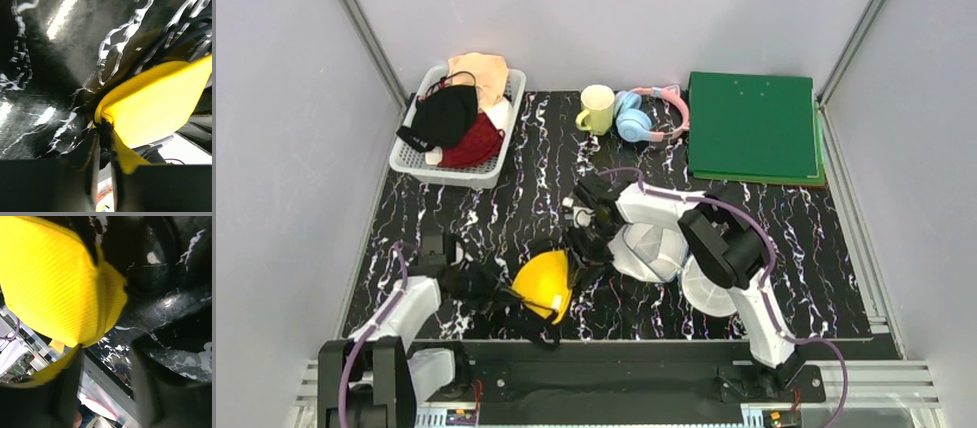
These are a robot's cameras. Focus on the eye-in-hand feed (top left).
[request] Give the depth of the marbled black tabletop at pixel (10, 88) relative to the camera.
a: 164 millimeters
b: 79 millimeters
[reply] b: 79 millimeters
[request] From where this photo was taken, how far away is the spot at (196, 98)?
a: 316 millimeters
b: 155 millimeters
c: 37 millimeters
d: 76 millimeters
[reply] b: 155 millimeters
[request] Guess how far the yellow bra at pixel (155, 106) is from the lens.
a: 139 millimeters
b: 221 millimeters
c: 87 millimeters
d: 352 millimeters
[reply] a: 139 millimeters
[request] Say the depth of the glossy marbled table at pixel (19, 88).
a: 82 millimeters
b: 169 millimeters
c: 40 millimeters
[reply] a: 82 millimeters
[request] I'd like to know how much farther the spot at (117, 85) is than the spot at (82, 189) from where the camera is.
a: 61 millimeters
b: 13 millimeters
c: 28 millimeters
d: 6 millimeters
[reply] a: 61 millimeters
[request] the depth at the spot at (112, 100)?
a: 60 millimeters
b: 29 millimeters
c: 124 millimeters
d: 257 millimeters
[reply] c: 124 millimeters
